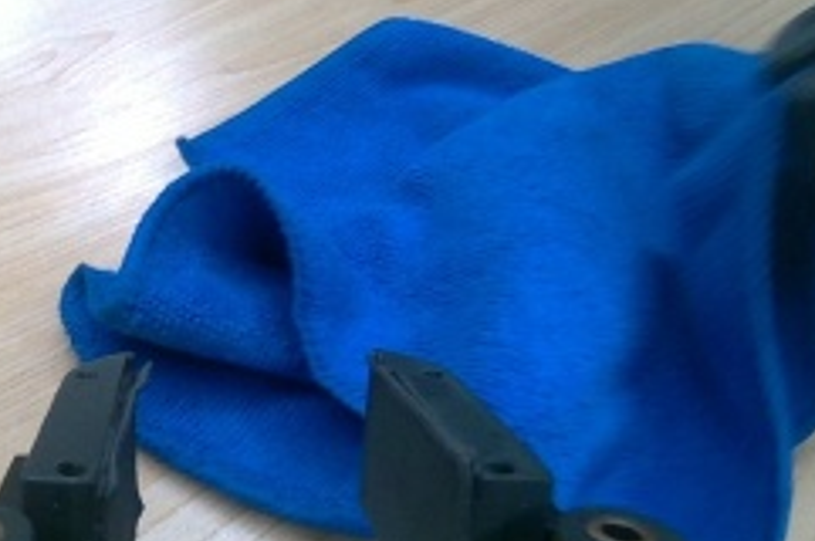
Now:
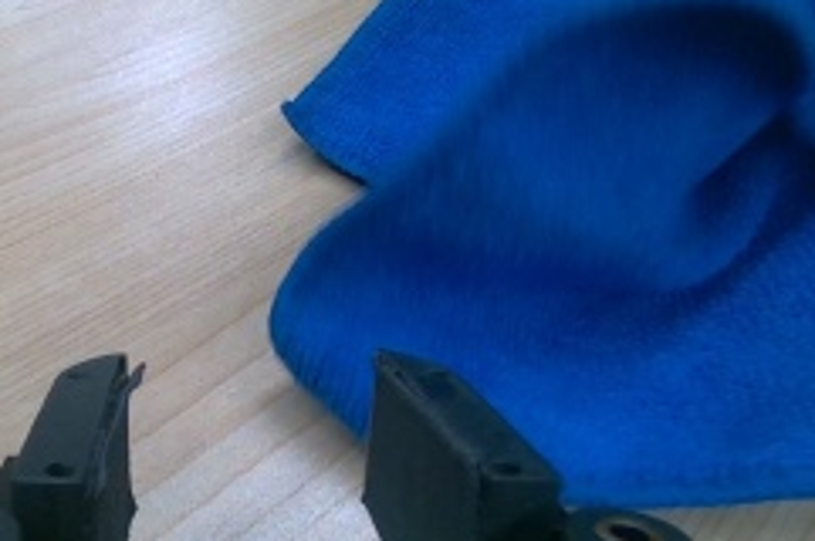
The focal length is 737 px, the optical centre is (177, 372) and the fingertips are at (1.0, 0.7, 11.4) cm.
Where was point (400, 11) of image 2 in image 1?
[311, 88]
